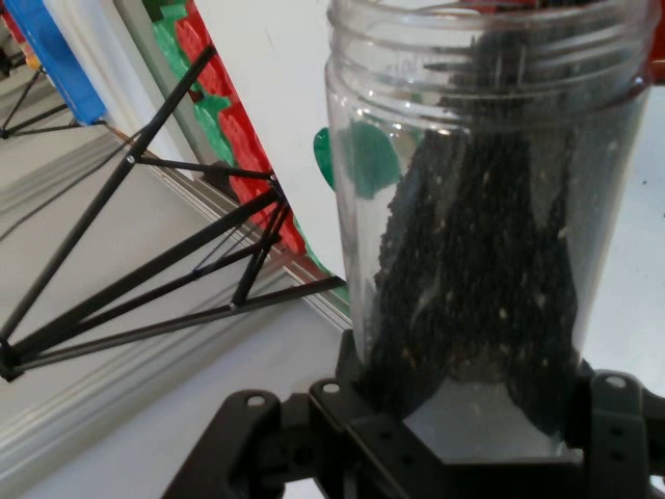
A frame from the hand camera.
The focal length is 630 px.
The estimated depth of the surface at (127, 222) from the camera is 1785 mm.
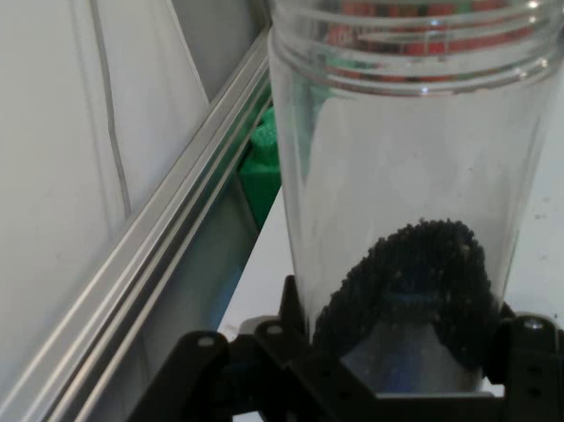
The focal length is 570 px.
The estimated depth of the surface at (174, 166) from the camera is 759 mm.
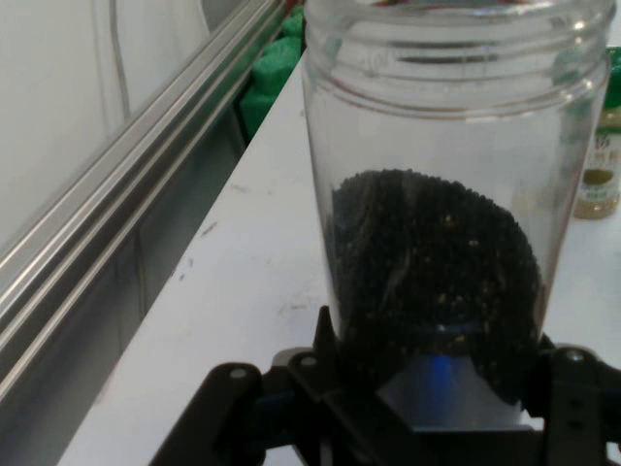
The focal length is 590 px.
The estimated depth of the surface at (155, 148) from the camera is 654 mm.
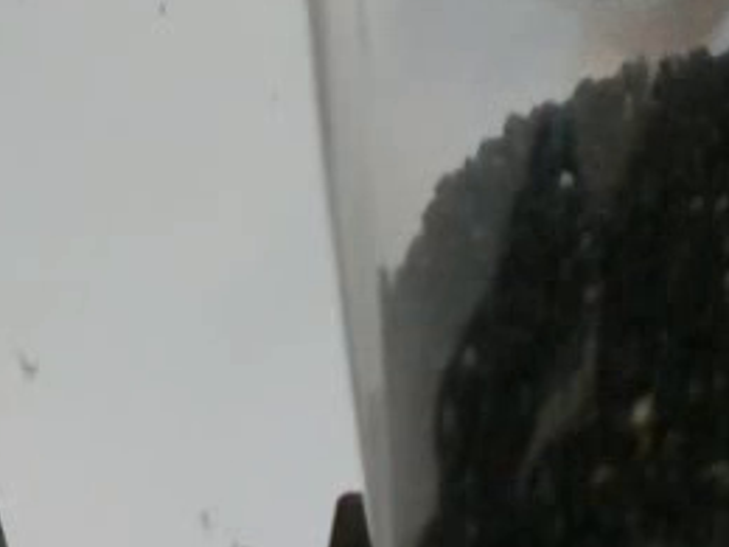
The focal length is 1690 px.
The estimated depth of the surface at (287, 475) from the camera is 417 mm.
